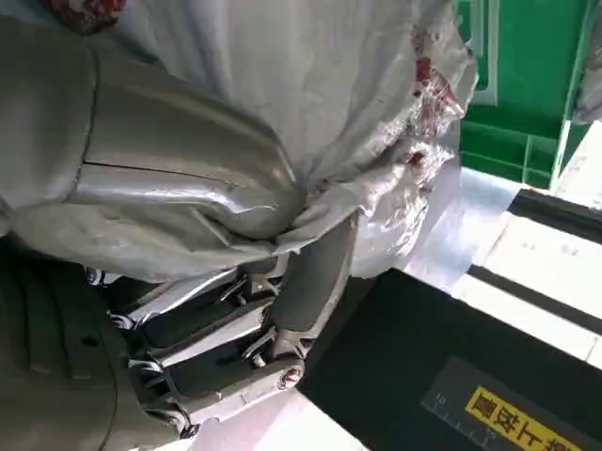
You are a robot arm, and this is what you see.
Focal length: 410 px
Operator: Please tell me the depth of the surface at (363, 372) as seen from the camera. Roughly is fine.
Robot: In camera coordinates, the surface at (363, 372) has a depth of 33 centimeters.
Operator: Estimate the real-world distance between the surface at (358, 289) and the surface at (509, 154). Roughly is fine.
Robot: Measured in 3D, the distance from the surface at (358, 289) to the surface at (509, 154) is 19 centimeters.
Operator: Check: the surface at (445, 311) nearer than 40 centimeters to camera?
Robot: Yes
